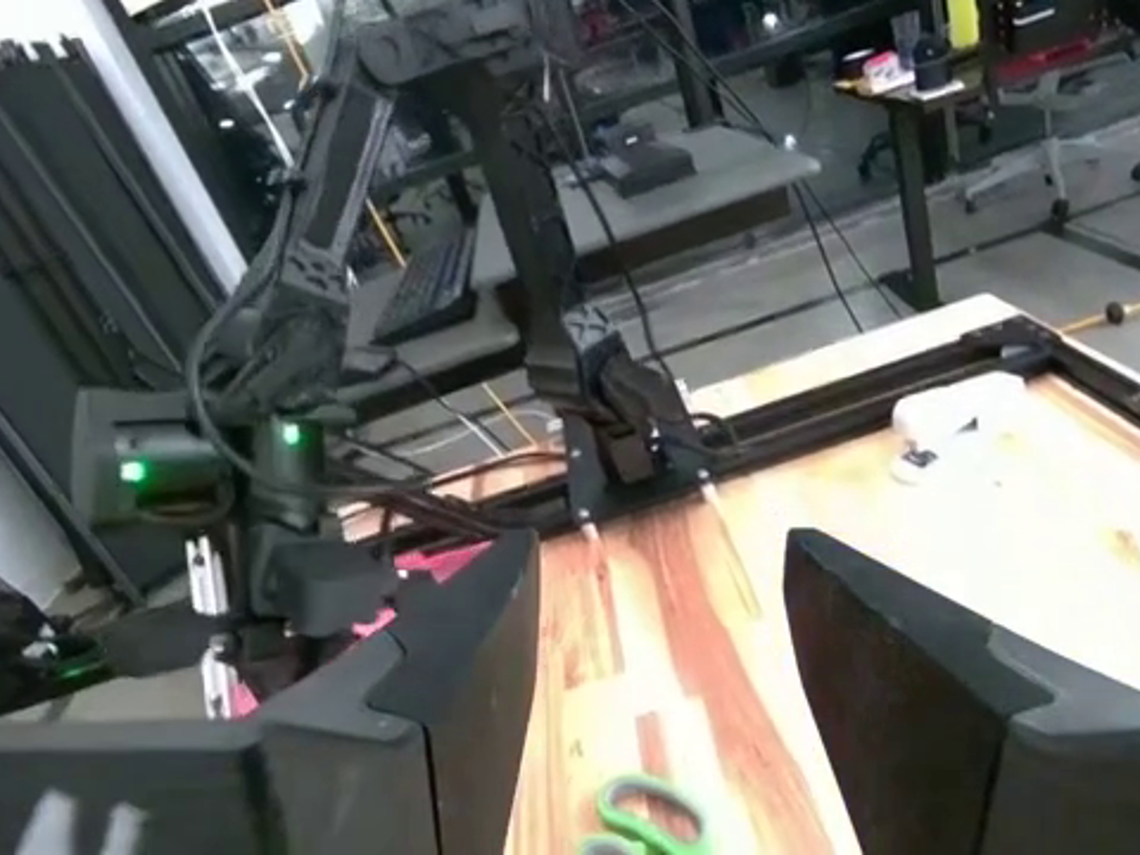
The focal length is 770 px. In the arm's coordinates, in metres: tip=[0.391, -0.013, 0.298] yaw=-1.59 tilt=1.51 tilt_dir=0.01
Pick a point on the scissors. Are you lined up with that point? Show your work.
Scissors: pixel (628, 784)
Spot straight below the gripper: below the image
Offset right in the image ≈ -0.085 m
Offset up in the image ≈ 0.218 m
Image right, in the arm's axes = (cos(yaw), sin(yaw)) = (cos(-1.59), sin(-1.59)) = (-0.019, -1.000)
Image up, in the arm's axes = (-sin(yaw), cos(yaw)) = (1.000, -0.019)
Move = offset right × image right + offset up × image up = -0.085 × (-0.019, -1.000) + 0.218 × (1.000, -0.019) = (0.220, 0.081) m
Target = tip + move = (0.391, -0.013) + (0.220, 0.081) = (0.611, 0.068) m
Distance to move = √(0.220² + 0.081²) = 0.234 m
Lined up (within 0.02 m)? 0.234 ≥ 0.02, so no
